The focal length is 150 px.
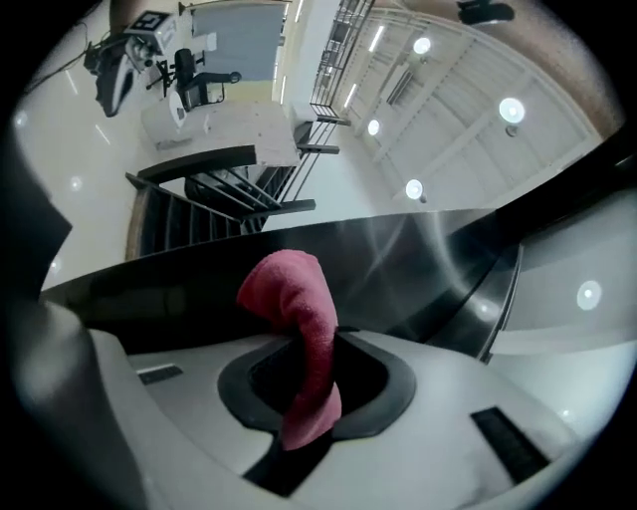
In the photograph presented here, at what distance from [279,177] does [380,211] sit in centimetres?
278.4

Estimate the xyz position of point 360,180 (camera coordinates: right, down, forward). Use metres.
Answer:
(1.184, -1.915, 3.891)

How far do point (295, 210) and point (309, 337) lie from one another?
2.404 meters

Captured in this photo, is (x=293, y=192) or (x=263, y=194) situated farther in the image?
(x=293, y=192)

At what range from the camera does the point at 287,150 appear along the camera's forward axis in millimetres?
1582

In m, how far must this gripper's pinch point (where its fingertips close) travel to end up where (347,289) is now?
0.077

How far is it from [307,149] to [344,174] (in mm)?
1379

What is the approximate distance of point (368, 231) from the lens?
206mm

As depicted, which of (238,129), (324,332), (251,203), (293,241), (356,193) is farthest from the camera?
(356,193)

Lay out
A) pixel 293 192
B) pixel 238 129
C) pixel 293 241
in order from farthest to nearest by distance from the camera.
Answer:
1. pixel 293 192
2. pixel 238 129
3. pixel 293 241

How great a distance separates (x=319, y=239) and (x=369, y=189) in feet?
14.316

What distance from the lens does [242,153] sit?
3.764 ft

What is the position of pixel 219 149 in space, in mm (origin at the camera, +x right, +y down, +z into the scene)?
(-930, -929, 1091)

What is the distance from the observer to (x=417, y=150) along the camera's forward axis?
124.00 inches

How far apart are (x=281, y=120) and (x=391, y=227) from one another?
2517 millimetres

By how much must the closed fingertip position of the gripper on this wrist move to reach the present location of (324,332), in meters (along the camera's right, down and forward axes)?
(0.011, 0.003, -0.014)

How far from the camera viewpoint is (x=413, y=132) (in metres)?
3.028

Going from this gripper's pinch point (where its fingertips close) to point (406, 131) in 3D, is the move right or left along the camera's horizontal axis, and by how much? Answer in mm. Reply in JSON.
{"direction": "right", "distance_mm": 2488}

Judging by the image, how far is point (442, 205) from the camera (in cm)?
296.8

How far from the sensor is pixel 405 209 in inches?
157.15

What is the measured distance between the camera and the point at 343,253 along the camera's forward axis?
186mm

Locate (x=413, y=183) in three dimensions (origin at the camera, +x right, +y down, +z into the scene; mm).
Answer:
(2222, -1526, 2983)

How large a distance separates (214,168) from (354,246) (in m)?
1.603

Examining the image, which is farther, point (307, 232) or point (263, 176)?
point (263, 176)

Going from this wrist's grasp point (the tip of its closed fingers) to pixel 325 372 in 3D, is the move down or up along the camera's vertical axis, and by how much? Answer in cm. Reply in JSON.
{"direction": "down", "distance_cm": 3.5}

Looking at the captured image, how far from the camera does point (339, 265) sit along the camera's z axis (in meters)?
0.179

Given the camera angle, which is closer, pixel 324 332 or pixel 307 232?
pixel 324 332
